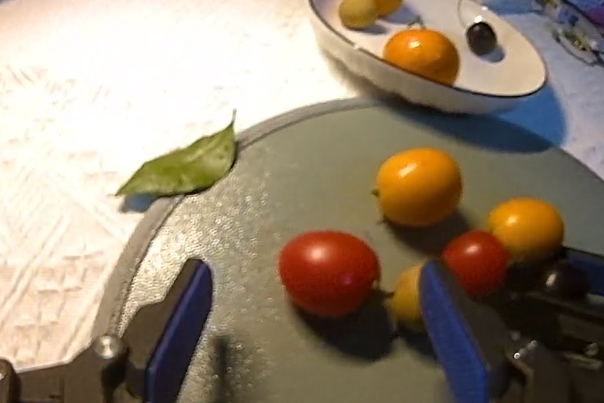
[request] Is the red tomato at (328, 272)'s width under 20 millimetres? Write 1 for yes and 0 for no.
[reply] 0
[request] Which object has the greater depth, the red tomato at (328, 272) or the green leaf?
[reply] the green leaf
